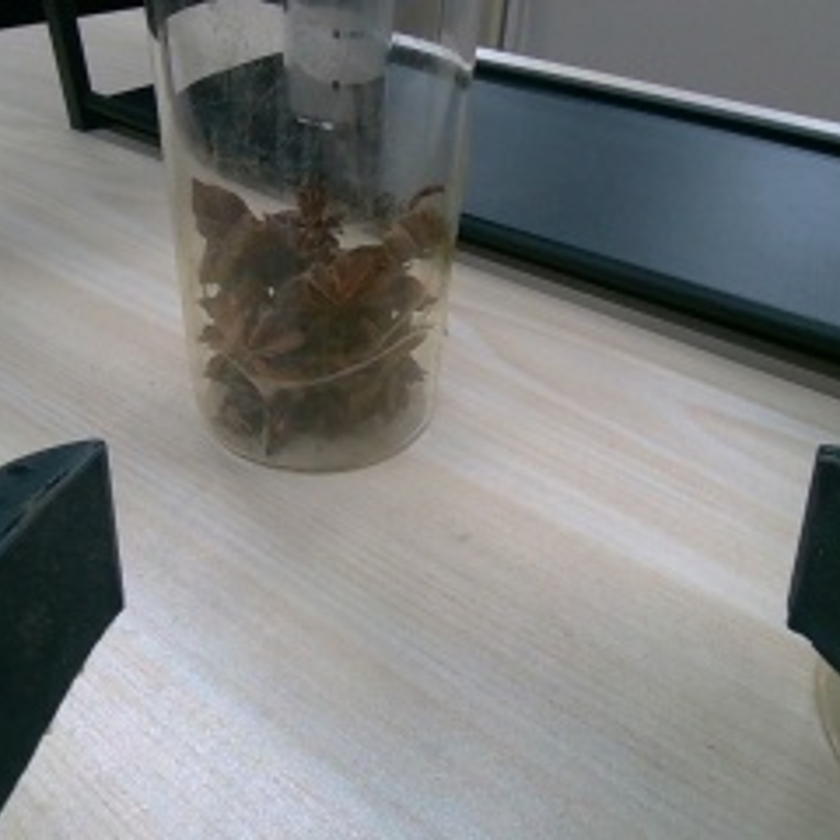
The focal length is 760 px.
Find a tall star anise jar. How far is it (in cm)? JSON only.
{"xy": [313, 89], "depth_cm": 13.7}
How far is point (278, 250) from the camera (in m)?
0.155
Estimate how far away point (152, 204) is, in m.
0.307
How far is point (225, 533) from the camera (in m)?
0.170
